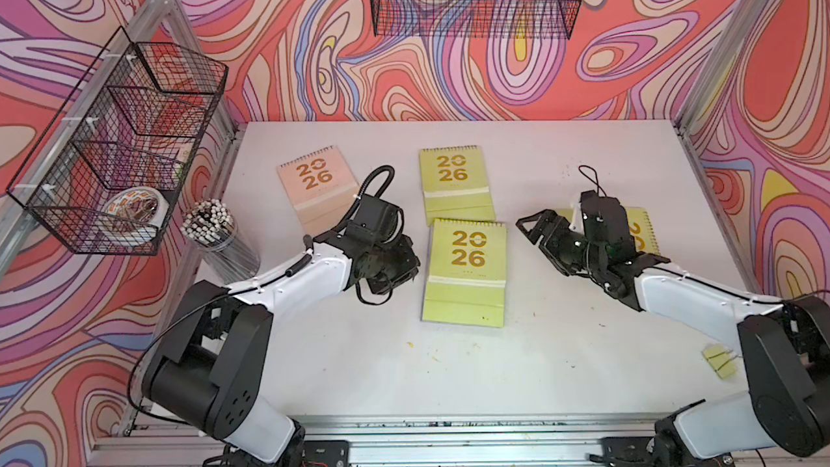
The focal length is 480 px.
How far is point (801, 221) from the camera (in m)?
0.874
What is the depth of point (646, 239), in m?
1.001
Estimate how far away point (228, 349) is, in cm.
45.0
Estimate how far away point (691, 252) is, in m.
0.992
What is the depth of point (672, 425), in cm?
65.4
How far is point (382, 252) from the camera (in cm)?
77.0
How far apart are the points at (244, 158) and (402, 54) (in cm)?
47.0
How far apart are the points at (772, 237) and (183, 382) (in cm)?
104.5
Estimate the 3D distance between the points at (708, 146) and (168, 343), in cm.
119.8
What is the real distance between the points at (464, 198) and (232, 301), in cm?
65.9
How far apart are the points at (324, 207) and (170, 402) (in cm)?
62.8
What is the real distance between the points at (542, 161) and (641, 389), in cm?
52.2
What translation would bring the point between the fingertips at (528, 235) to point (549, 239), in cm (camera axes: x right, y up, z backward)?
1.5, 0.8, 10.9
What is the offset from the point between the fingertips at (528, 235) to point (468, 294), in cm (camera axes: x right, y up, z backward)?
-11.5, -11.3, 0.2
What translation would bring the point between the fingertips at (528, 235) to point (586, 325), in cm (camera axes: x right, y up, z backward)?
10.7, -16.9, 1.2
